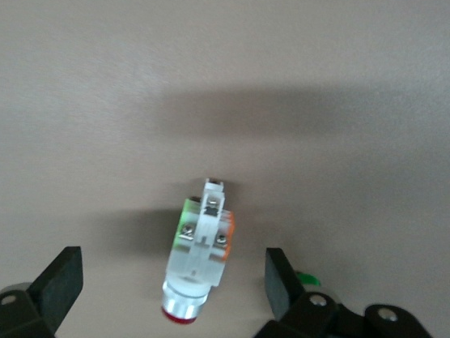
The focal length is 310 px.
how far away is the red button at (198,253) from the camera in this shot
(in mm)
It's 170 millimeters away.

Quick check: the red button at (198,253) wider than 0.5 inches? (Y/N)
Y

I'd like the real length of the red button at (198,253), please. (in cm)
8.5 centimeters or so.

